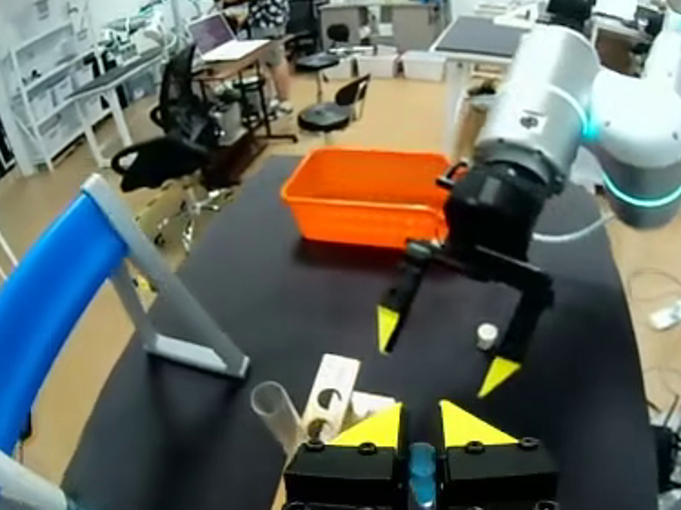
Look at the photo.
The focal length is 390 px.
Input: Quick one: pixel 315,153 or pixel 226,187, which is farther out from the camera?
[1] pixel 226,187
[2] pixel 315,153
Output: [1] pixel 226,187
Input: Which is closer to the camera if you compare pixel 569,367 and pixel 171,235?
[1] pixel 171,235
[2] pixel 569,367
Output: [2] pixel 569,367
Input: What's the range from the camera to pixel 458,320?
[1] 26.0 inches
[2] 12.7 inches
[3] 18.2 inches
[4] 8.9 inches
Output: [3] 18.2 inches
Input: camera to pixel 220,296 distance pls
[1] 38.0 inches
[2] 21.4 inches
Output: [2] 21.4 inches
